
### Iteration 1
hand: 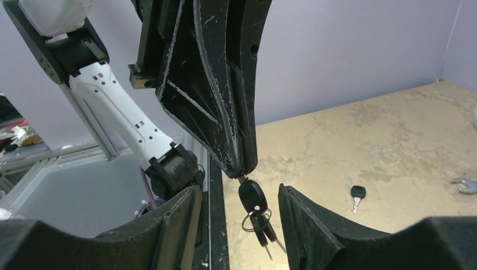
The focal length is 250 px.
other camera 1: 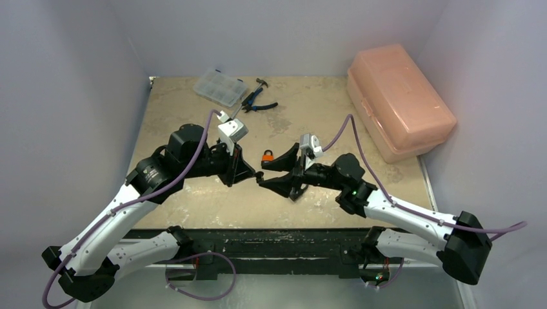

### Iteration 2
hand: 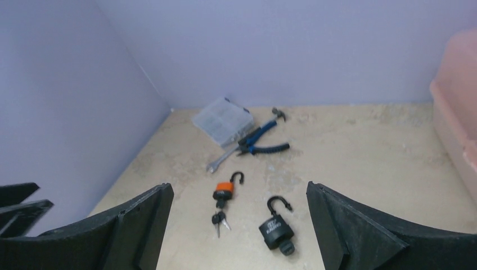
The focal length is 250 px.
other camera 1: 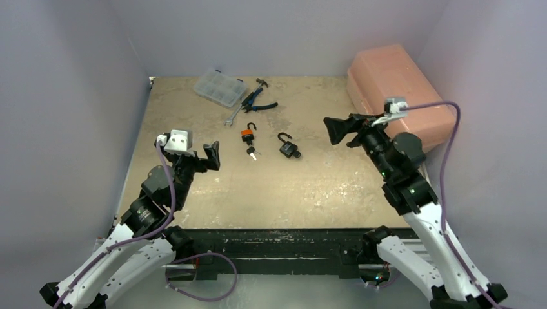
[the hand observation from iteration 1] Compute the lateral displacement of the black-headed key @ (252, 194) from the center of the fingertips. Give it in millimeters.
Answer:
right: 8 millimetres
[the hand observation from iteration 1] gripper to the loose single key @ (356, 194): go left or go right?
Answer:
right
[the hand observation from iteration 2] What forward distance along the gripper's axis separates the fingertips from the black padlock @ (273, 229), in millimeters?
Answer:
approx. 115 millimetres
